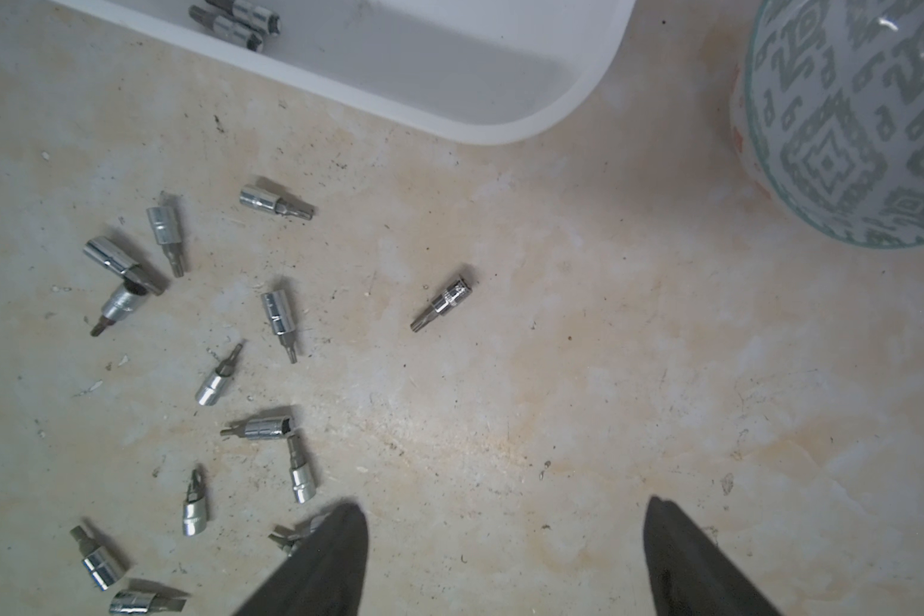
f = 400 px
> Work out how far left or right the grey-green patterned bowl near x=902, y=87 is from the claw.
17.8 centimetres to the right
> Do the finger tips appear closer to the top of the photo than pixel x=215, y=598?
yes
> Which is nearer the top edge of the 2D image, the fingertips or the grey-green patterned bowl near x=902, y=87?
the grey-green patterned bowl near x=902, y=87
